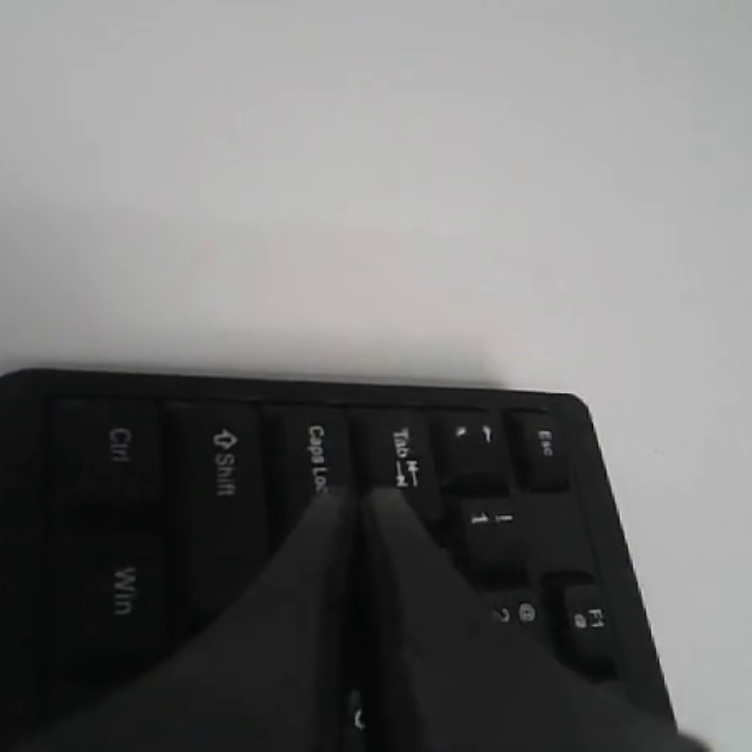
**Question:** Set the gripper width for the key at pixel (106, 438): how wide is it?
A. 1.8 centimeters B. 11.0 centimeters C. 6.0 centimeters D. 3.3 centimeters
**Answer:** A

